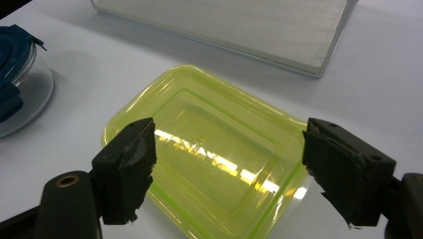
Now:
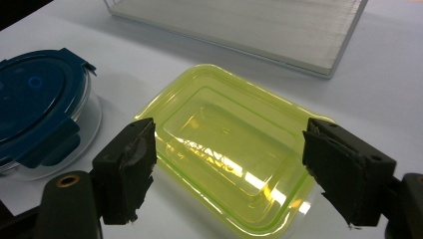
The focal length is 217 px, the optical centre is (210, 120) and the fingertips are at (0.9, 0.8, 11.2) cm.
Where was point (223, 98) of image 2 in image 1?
[204, 101]
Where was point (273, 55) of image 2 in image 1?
[261, 53]
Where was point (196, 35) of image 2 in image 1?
[181, 32]
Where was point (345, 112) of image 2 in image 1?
[337, 113]
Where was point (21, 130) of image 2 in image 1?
out of view
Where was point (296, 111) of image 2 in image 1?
[278, 116]
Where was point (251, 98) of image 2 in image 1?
[232, 101]
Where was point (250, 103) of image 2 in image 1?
[232, 107]
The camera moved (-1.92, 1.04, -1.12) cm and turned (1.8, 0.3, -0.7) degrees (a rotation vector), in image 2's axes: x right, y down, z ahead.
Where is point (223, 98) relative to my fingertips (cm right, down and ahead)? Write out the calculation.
Match in image 1: (204, 101)
Lens distortion: small
Corrected for the turn = (204, 101) rotated by (-1.8, -0.3, 0.7) degrees = (203, 108)
Disparity in x = 203 - 223 = -20 px
Pixels from centre = 203 - 210 = -7 px
Depth = (focal length * move right - pixels from centre * move ahead) / disparity = (217 * (-1.92) - (-7) * (-1.12)) / (-20) = (-416.64 - 7.84) / (-20) = -424.48 / (-20) = 21.2 cm
Right of the camera = (x - centre x) * depth / focal length = (223 - 210) * 21.2 / 217 = 1.3 cm
Down from the camera = (y - centre y) * depth / focal length = (98 - 120) * 21.2 / 217 = -2.1 cm
Offset = (right, down, depth) - fingertips = (1.3, -2.1, 21.2) - (0.9, 0.8, 11.2) = (0.4, -2.9, 10.0) cm
Would closing now pinch that exact spot? no
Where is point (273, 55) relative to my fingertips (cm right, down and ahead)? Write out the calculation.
Match in image 1: (261, 53)
Lens distortion: small
Corrected for the turn = (261, 53) rotated by (-1.8, -0.3, 0.7) degrees = (260, 61)
Disparity in x = 260 - 273 = -13 px
Pixels from centre = 260 - 210 = 50 px
Depth = (focal length * move right - pixels from centre * move ahead) / disparity = (217 * (-1.92) - 50 * (-1.12)) / (-13) = (-416.64 - (-56)) / (-13) = -360.64 / (-13) = 27.7 cm
Right of the camera = (x - centre x) * depth / focal length = (273 - 210) * 27.7 / 217 = 8.0 cm
Down from the camera = (y - centre y) * depth / focal length = (55 - 120) * 27.7 / 217 = -8.3 cm
Offset = (right, down, depth) - fingertips = (8.0, -8.3, 27.7) - (0.9, 0.8, 11.2) = (7.1, -9.1, 16.5) cm
Would closing now pinch that exact spot? no
